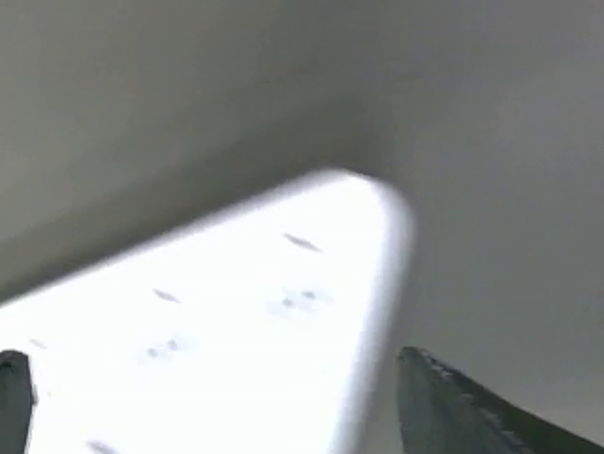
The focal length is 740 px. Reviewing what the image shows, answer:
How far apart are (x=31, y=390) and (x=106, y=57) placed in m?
0.121

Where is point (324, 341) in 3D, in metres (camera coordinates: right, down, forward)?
(0.006, 0.032, 0.208)

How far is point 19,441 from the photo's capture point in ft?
0.432

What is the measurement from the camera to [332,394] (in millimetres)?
209

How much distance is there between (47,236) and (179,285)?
59 millimetres

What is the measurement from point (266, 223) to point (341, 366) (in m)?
0.045

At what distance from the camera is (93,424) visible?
214 millimetres

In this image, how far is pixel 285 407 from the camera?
209 millimetres

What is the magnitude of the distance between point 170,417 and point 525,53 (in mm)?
151

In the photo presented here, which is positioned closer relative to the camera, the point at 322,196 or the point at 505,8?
the point at 322,196

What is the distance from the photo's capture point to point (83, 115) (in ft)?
0.756

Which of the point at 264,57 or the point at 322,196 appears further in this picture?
the point at 264,57

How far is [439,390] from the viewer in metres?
0.120

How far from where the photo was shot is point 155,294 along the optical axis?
210mm

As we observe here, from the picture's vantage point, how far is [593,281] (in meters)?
0.246

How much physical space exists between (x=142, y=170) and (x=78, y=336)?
57 millimetres

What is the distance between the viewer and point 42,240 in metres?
0.238

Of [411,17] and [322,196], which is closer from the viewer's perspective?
[322,196]

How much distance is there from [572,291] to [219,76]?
13.1 centimetres

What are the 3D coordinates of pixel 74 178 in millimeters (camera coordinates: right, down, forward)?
(-74, -16, 234)

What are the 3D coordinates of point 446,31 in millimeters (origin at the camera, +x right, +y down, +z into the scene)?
(42, -58, 229)
